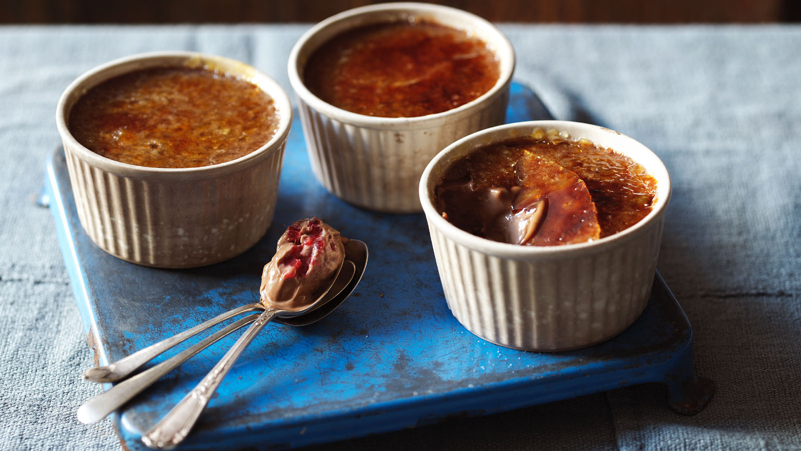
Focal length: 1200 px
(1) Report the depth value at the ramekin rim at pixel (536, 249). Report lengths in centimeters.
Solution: 42.0 cm
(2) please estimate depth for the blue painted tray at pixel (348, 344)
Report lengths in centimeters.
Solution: 46.0 cm
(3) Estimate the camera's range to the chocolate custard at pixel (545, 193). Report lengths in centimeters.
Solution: 45.2 cm
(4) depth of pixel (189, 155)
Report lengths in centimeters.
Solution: 48.7 cm
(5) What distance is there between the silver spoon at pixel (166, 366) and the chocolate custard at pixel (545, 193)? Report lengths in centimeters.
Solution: 15.4 cm
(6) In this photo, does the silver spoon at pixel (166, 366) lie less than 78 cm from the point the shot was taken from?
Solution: yes
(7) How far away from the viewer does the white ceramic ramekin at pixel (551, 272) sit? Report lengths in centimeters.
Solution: 42.5 cm
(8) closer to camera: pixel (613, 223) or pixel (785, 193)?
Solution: pixel (613, 223)
